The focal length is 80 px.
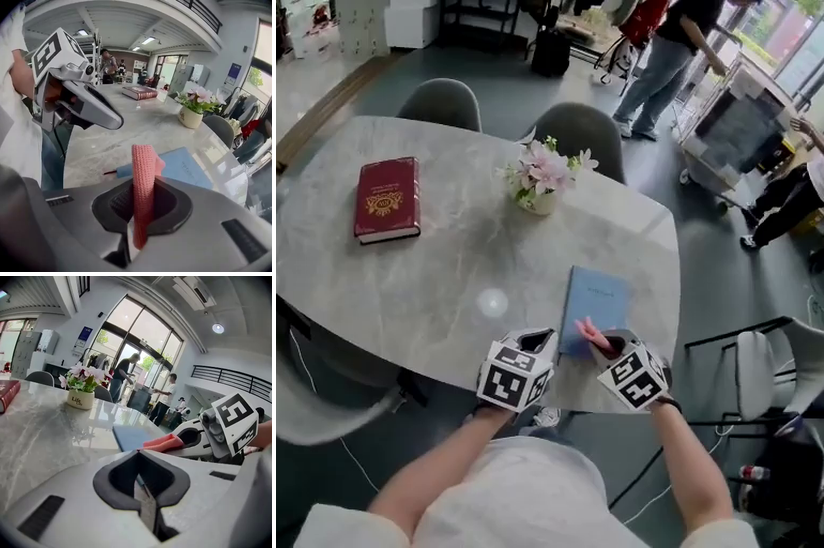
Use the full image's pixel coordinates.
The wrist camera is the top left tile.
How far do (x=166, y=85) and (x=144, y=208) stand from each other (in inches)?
188.36

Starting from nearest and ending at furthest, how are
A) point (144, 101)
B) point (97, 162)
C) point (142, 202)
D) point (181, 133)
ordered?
point (142, 202) < point (97, 162) < point (181, 133) < point (144, 101)

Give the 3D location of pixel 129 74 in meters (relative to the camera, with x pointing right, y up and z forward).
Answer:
(-0.450, 3.684, 4.154)

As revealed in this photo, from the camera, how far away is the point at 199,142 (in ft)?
0.892

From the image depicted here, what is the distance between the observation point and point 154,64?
3.807 m

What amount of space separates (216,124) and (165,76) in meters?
4.585

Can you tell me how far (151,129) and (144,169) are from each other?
0.219m

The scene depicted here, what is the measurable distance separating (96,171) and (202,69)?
3383mm

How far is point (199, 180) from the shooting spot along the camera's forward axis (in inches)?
5.89

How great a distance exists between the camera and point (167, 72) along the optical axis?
135.30 inches

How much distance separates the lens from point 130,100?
459 millimetres

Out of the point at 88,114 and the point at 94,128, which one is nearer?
the point at 88,114

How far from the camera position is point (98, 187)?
0.066m

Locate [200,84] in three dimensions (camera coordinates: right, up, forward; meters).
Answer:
(2.133, 1.780, 1.908)

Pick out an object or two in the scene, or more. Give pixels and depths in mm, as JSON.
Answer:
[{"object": "folded pink cloth", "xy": [142, 175], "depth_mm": 73}]

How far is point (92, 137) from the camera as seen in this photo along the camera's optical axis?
0.224m

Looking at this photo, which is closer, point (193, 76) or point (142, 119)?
point (142, 119)

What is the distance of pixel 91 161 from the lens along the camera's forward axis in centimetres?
17.2
